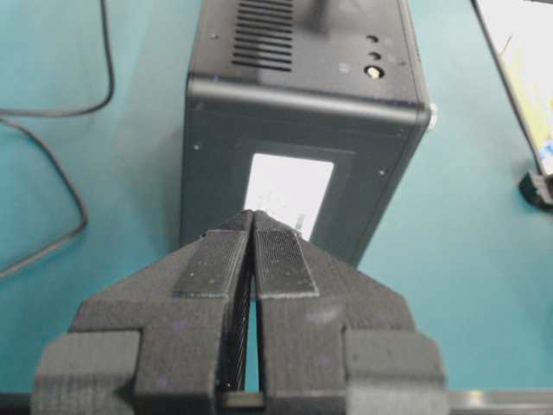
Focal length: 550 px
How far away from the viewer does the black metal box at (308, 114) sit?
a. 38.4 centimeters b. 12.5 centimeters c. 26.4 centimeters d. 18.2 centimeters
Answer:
c
